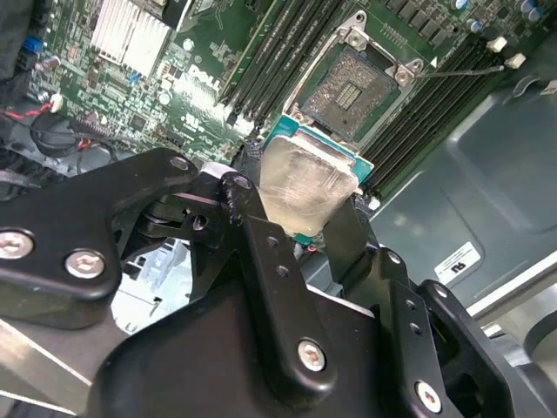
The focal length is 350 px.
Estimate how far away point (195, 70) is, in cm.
26.2
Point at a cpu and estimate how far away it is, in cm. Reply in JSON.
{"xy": [309, 179], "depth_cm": 14.3}
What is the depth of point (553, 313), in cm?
30.6
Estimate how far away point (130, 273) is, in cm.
29.1
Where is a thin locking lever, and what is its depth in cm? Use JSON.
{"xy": [469, 72], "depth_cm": 24.9}
